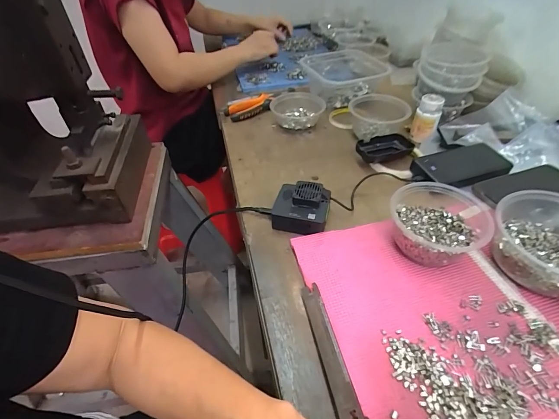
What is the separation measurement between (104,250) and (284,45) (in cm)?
77.5

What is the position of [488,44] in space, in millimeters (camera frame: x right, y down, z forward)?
(453, -357, 672)

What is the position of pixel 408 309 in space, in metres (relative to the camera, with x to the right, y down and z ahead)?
(0.147, 0.114, 0.355)

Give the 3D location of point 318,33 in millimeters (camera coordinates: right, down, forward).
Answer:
(134, -599, 1057)

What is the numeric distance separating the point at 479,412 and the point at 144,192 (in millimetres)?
558

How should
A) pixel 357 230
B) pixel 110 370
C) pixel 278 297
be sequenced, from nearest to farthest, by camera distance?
1. pixel 110 370
2. pixel 278 297
3. pixel 357 230

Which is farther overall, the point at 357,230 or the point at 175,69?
the point at 175,69

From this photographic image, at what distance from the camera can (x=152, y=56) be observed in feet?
2.46

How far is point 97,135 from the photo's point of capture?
0.52 meters

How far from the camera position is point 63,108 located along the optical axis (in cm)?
47.4

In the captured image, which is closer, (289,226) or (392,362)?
(392,362)

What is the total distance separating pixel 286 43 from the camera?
933mm

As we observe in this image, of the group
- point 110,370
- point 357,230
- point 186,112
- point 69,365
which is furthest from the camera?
point 186,112

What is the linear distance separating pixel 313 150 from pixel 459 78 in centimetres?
30.3

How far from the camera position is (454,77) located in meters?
0.58

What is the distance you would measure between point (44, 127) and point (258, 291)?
0.51 metres

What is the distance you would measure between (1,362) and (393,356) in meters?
0.32

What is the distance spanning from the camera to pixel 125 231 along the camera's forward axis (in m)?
0.51

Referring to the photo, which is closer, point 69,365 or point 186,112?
point 69,365

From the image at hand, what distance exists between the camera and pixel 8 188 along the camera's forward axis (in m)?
0.51

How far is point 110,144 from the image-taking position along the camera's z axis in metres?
0.54

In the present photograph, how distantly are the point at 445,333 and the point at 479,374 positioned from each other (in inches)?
1.73

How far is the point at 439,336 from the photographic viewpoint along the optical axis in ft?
1.08
